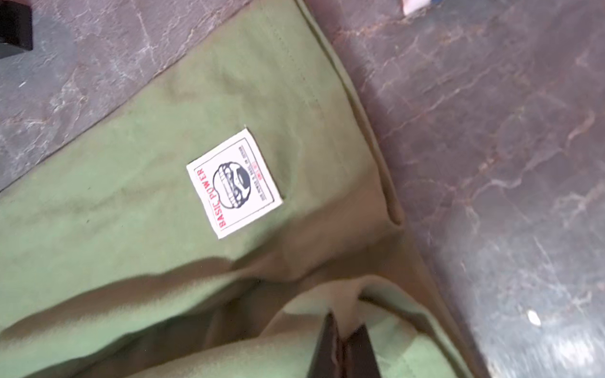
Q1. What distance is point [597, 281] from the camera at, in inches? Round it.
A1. Estimated at 5 in.

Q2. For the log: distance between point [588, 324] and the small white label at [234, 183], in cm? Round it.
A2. My estimate is 16 cm.

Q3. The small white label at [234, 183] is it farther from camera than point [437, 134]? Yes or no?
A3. yes

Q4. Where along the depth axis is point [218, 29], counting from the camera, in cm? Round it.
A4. 17 cm.

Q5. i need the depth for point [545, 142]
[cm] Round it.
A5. Close to 13 cm.

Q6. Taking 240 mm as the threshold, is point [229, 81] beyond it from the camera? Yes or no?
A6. no

